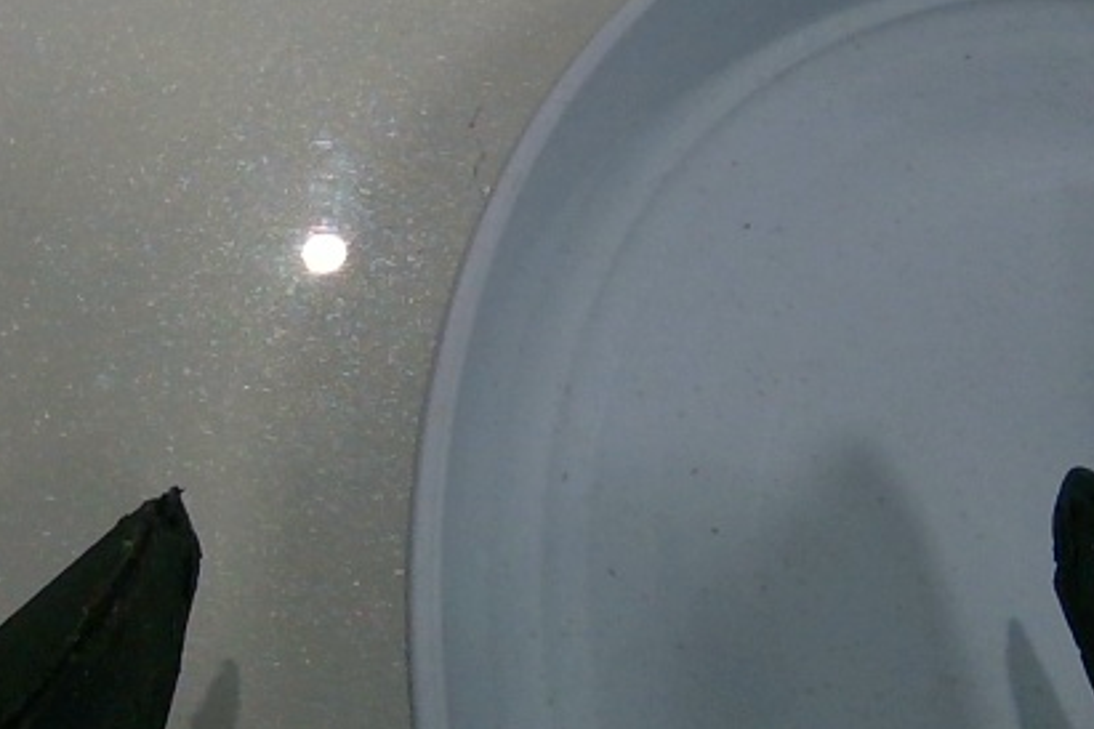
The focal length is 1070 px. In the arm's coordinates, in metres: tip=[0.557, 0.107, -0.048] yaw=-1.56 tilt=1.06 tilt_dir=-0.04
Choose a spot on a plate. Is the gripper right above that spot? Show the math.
Plate: pixel (898, 216)
Going straight down, the gripper lands at: (565, 530)
Gap right in the image ~ 0.045 m
Gap up in the image ~ 0.045 m
Image right, in the arm's axes = (cos(yaw), sin(yaw)) = (cos(-1.56), sin(-1.56)) = (0.011, -1.000)
Image up, in the arm's axes = (-sin(yaw), cos(yaw)) = (1.000, 0.011)
Move = gap right * image right + gap up * image up = 0.045 * (0.011, -1.000) + 0.045 * (1.000, 0.011) = (0.045, -0.045) m
Target = tip + move = (0.557, 0.107) + (0.045, -0.045) = (0.602, 0.062) m
Length of the move = sqrt(0.045**2 + (-0.045)**2) = 0.064 m
Lined up (within 0.02 m)? 0.064 >= 0.02, so no
